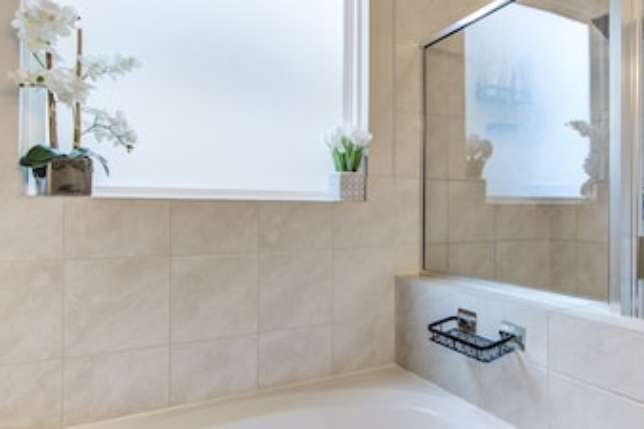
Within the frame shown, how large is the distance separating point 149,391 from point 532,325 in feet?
3.85

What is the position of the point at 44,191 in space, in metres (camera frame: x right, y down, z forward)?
(-0.72, -0.07, 1.43)

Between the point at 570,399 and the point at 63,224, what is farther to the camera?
the point at 63,224

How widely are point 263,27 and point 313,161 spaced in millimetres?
528

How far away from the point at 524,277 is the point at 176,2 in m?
1.55

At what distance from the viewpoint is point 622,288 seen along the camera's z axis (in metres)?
1.18

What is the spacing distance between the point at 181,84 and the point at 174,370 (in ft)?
3.09

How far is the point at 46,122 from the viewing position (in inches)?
60.5

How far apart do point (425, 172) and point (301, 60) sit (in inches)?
26.3

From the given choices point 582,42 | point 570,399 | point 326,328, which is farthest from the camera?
point 326,328

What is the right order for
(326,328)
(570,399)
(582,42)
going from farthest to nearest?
(326,328), (582,42), (570,399)

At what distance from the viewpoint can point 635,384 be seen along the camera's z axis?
1.02 metres

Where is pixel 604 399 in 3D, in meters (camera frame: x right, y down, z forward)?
(0.69, 0.44, 1.09)

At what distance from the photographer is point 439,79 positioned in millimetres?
1949

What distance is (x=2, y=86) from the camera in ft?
4.83

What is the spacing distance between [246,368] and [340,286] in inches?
16.6

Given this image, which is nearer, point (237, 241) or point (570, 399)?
point (570, 399)

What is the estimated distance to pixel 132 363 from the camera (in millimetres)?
1594

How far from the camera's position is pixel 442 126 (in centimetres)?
197

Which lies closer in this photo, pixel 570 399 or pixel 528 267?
pixel 570 399

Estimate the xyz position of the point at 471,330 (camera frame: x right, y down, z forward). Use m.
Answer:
(0.50, 0.38, 1.53)

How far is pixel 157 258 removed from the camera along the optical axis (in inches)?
63.0

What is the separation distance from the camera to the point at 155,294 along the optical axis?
1603 millimetres
